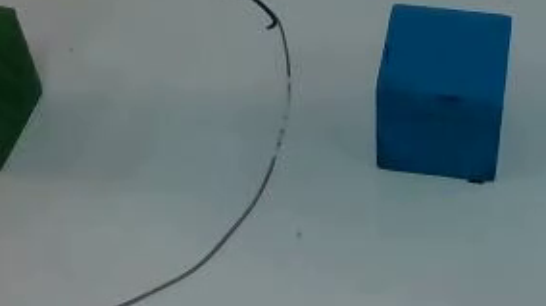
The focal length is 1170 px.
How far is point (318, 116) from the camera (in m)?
0.502
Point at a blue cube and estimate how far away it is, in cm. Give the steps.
Position in the image: (439, 97)
Edge pixels: (431, 174), (450, 10)
Span in the image = sqrt((450 - 431)^2 + (174 - 10)^2) = 165 px
Actual span: about 6.6 cm
Depth = focal length * actual span / span in the image = 1170 * 6.6 / 165 = 46.8 cm
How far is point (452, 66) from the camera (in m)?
0.446
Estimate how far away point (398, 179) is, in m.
0.477
